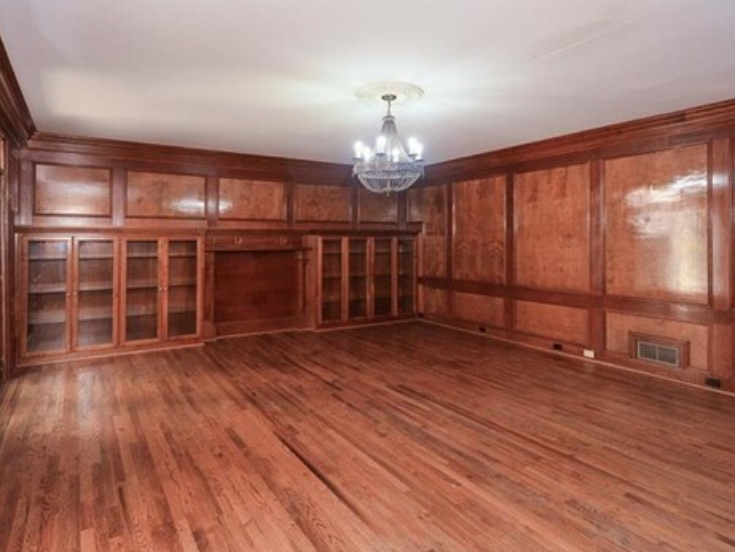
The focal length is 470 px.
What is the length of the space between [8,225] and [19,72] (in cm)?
196

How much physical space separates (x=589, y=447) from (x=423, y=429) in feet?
3.64

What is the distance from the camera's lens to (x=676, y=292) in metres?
4.77

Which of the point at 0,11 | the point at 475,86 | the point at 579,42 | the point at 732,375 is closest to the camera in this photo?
the point at 0,11

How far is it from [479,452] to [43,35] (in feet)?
12.4

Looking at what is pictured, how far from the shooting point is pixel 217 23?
2.60 metres

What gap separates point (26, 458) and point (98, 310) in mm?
2990

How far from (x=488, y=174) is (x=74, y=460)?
5806mm

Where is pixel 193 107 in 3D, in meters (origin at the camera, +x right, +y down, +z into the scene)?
(-1.60, -1.55, 4.22)

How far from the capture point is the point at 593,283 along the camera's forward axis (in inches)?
216

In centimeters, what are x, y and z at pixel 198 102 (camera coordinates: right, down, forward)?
(-150, -154, 408)

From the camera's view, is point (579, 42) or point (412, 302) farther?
point (412, 302)

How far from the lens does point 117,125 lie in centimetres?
486

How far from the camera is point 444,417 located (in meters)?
3.76

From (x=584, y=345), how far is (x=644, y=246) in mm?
1320

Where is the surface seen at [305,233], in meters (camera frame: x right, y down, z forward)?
(-0.96, -0.66, 7.16)

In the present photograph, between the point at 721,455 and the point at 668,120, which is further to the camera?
the point at 668,120

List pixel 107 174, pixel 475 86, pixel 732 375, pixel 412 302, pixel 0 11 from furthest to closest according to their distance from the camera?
pixel 412 302, pixel 107 174, pixel 732 375, pixel 475 86, pixel 0 11

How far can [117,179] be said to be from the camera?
577 centimetres

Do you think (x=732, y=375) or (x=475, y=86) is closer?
(x=475, y=86)

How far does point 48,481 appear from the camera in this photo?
272 cm

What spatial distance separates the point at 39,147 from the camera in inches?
208

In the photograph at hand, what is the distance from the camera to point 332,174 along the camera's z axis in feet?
24.1
